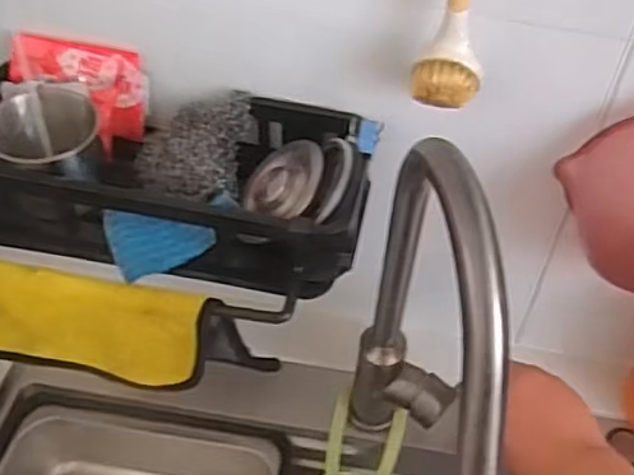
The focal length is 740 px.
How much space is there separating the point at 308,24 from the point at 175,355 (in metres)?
0.257

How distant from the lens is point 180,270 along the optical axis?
54.4cm

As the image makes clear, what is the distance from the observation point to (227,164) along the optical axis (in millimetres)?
556

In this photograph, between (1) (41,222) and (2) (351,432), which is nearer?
(1) (41,222)

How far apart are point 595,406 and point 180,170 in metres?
0.465

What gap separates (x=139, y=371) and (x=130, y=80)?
0.216 m

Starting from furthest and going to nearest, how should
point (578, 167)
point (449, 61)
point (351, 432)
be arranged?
point (351, 432)
point (578, 167)
point (449, 61)

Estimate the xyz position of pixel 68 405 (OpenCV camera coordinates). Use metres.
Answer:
(-0.228, 0.156, 0.737)

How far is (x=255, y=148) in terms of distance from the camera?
583 mm

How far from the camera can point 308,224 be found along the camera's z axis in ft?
1.606

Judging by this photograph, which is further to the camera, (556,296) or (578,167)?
(556,296)

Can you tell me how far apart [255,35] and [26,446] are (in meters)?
0.420

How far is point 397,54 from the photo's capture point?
20.37 inches

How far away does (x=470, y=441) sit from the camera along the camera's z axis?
0.358 meters

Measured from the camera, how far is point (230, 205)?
540 millimetres

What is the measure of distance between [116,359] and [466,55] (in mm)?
321

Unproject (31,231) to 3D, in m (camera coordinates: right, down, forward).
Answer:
(-0.201, -0.006, 0.562)

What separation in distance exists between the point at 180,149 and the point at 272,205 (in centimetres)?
7.6

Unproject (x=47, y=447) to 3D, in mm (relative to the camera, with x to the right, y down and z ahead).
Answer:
(-243, 192, 730)

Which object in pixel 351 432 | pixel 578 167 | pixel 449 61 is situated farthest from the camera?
pixel 351 432

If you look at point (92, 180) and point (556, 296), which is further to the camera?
point (556, 296)

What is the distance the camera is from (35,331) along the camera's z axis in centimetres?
54.1

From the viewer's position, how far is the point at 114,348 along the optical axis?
0.539m
